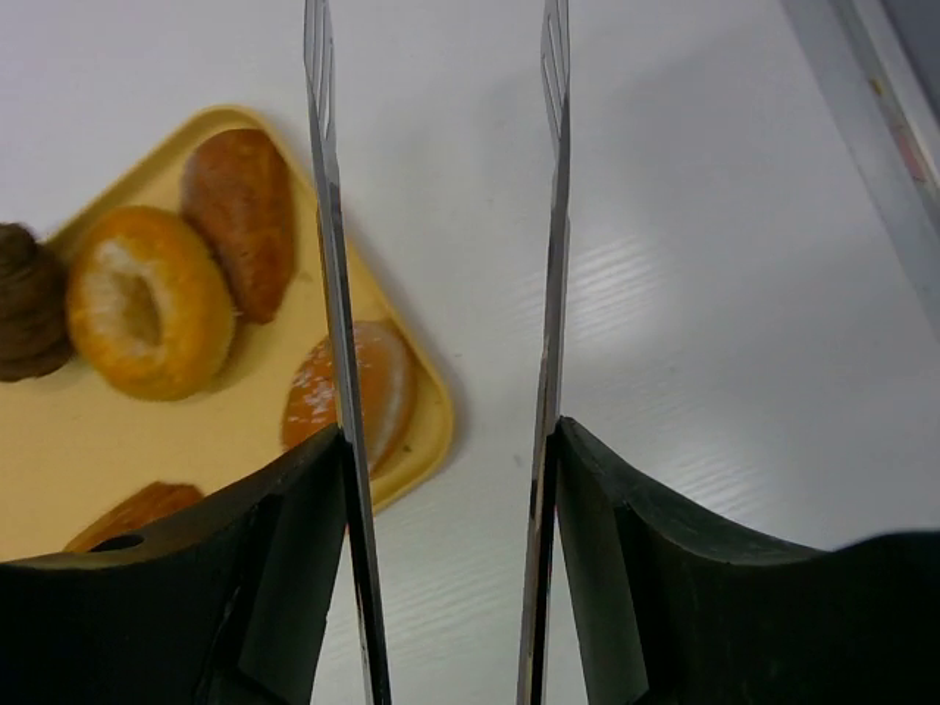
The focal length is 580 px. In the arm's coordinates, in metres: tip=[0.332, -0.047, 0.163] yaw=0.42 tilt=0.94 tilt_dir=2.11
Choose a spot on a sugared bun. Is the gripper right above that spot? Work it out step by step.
Sugared bun: at (384, 356)
Spot straight below the gripper: (512, 410)
Gap right in the picture ~ -0.054 m
Gap up in the picture ~ 0.026 m
Picture right, in the arm's axes = (cos(yaw), sin(yaw)) = (cos(0.42), sin(0.42)) = (0.913, 0.408)
Picture up, in the arm's axes = (-sin(yaw), cos(yaw)) = (-0.408, 0.913)
Move = gap right * picture right + gap up * picture up = -0.054 * (0.913, 0.408) + 0.026 * (-0.408, 0.913) = (-0.060, 0.002) m
Goal = tip + move = (0.332, -0.047) + (-0.060, 0.002) = (0.272, -0.045) m
Distance to move = sqrt((-0.060)**2 + 0.002**2) = 0.060 m
Lined up (within 0.02 m)? 0.060 >= 0.02, so no
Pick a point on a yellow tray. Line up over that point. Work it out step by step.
Yellow tray: at (82, 444)
Spot straight below the gripper: (512, 410)
Gap right in the picture ~ -0.240 m
Gap up in the picture ~ -0.017 m
Picture right, in the arm's axes = (cos(yaw), sin(yaw)) = (cos(0.42), sin(0.42)) = (0.913, 0.408)
Picture up, in the arm's axes = (-sin(yaw), cos(yaw)) = (-0.408, 0.913)
Move = gap right * picture right + gap up * picture up = -0.240 * (0.913, 0.408) + (-0.017) * (-0.408, 0.913) = (-0.212, -0.113) m
Goal = tip + move = (0.332, -0.047) + (-0.212, -0.113) = (0.120, -0.160) m
Distance to move = sqrt((-0.212)**2 + (-0.113)**2) = 0.240 m
Already lined up (within 0.02 m)? 0.240 >= 0.02, so no
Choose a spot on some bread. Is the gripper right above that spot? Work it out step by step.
Bread: at (237, 184)
Spot straight below the gripper: (512, 410)
Gap right in the picture ~ -0.130 m
Gap up in the picture ~ 0.113 m
Picture right, in the arm's axes = (cos(yaw), sin(yaw)) = (cos(0.42), sin(0.42)) = (0.913, 0.408)
Picture up, in the arm's axes = (-sin(yaw), cos(yaw)) = (-0.408, 0.913)
Move = gap right * picture right + gap up * picture up = -0.130 * (0.913, 0.408) + 0.113 * (-0.408, 0.913) = (-0.165, 0.050) m
Goal = tip + move = (0.332, -0.047) + (-0.165, 0.050) = (0.167, 0.003) m
Distance to move = sqrt((-0.165)**2 + 0.050**2) = 0.172 m
Lined up (within 0.02 m)? 0.172 >= 0.02, so no
